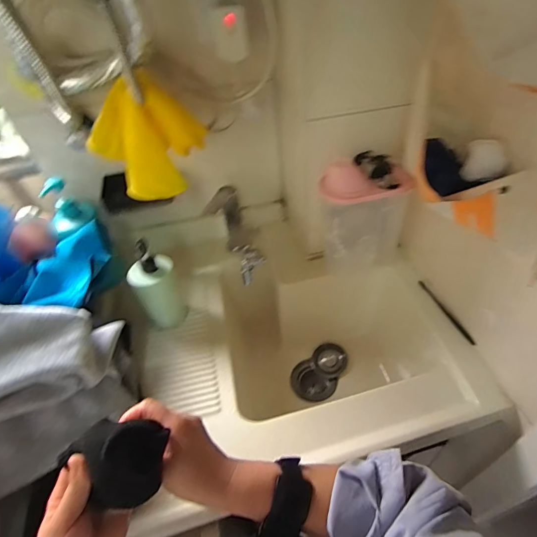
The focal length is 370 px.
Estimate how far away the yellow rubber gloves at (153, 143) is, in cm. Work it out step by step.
Endpoints: (102, 107), (186, 187)
Actual size: about 17.6 cm
Size in pixels = sqrt((186 - 102)^2 + (187 - 107)^2) = 116 px
Depth = focal length * actual size / size in pixels = 370 * 17.6 / 116 = 56.1 cm
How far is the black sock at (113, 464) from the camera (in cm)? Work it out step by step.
Endpoints: (58, 464), (162, 464)
Actual size: about 9.2 cm
Size in pixels = 162 - 58 = 104 px
Depth = focal length * actual size / size in pixels = 370 * 9.2 / 104 = 32.7 cm
